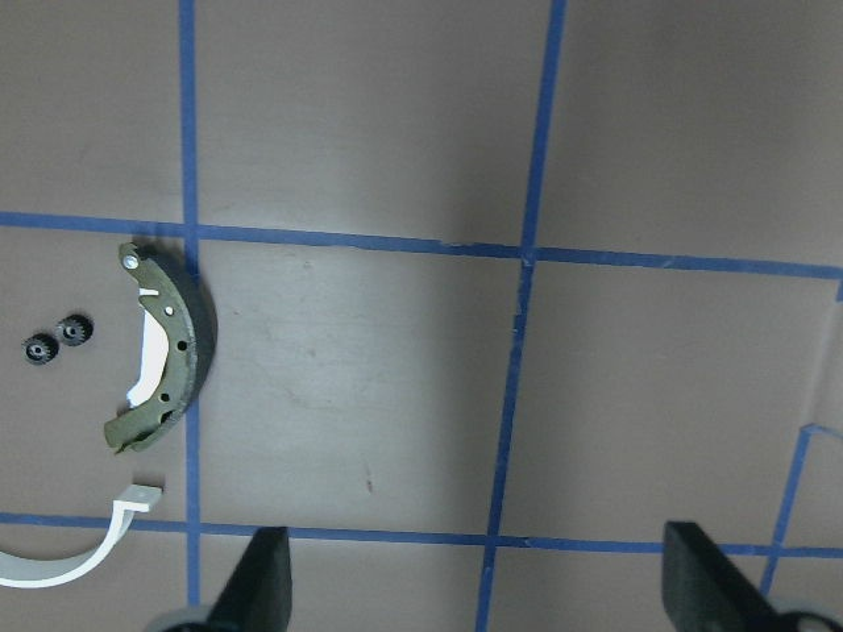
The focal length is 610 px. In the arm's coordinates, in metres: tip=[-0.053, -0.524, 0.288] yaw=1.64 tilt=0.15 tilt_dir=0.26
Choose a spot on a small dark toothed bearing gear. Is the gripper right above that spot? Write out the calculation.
Small dark toothed bearing gear: at (74, 329)
Where the gripper would land: (430, 295)
Error right in the image ≈ -0.252 m
Error up in the image ≈ -0.019 m
Image right, in the arm's axes = (cos(yaw), sin(yaw)) = (cos(1.64), sin(1.64)) = (-0.069, 0.998)
Image up, in the arm's axes = (-sin(yaw), cos(yaw)) = (-0.998, -0.069)
Move = error right × image right + error up × image up = -0.252 × (-0.069, 0.998) + (-0.019) × (-0.998, -0.069) = (0.036, -0.250) m
Target = tip + move = (-0.053, -0.524) + (0.036, -0.250) = (-0.017, -0.774) m
Length of the move = √(0.036² + (-0.250)²) = 0.253 m
Lined up (within 0.02 m)? 0.253 ≥ 0.02, so no
